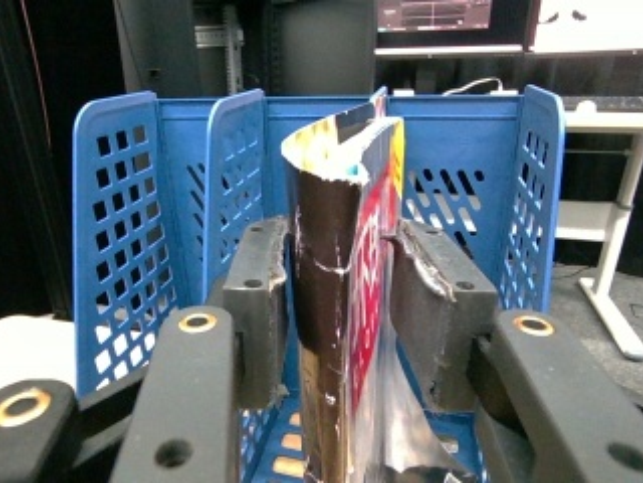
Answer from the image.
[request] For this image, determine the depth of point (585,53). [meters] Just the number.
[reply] 1.429
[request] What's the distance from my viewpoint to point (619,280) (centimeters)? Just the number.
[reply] 189.8
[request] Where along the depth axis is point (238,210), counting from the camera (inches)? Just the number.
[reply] 10.6
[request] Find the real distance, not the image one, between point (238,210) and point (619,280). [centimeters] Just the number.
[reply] 210.5
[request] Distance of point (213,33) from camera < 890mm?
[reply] no
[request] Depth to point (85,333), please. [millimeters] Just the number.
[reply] 257
